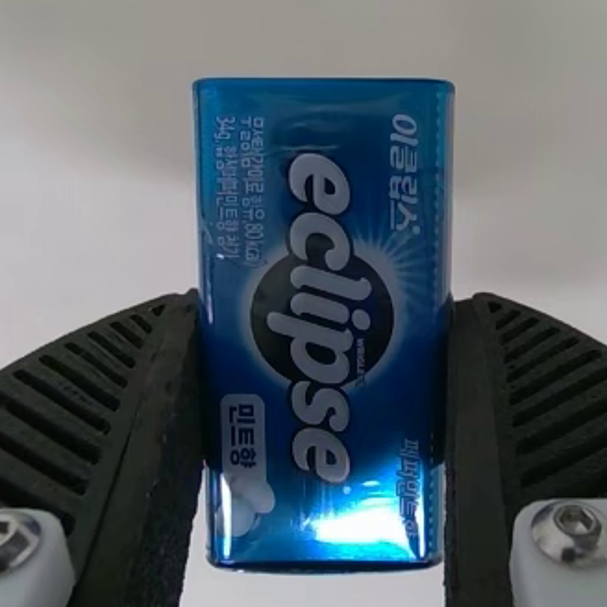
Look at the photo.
Q: I'd like the real length of the blue box seen at (324, 174), please. A rough figure will do.
A: Probably 71 millimetres.
Q: open gripper how much for the blue box seen at (324, 174)? A rough figure will do.
A: Probably around 35 millimetres.
